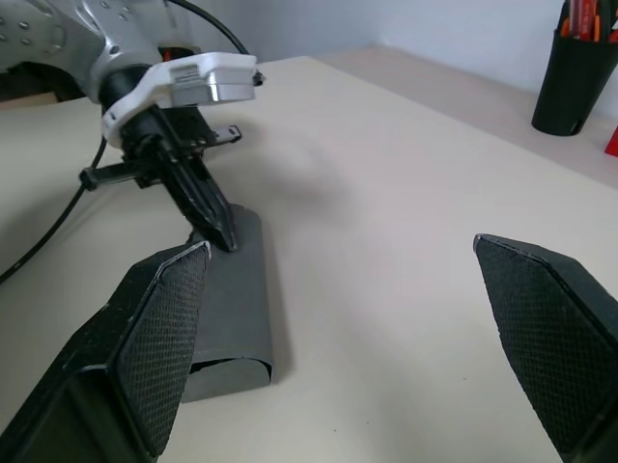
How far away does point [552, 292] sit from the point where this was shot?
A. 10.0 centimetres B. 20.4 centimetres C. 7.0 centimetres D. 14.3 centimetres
C.
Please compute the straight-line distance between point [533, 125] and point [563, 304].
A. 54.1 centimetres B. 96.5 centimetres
A.
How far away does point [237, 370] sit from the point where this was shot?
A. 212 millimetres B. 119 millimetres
A.
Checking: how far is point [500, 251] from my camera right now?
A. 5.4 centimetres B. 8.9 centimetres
B.
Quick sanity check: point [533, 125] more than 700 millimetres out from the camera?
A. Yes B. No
B.
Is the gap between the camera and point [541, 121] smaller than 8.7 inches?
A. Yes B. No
B.
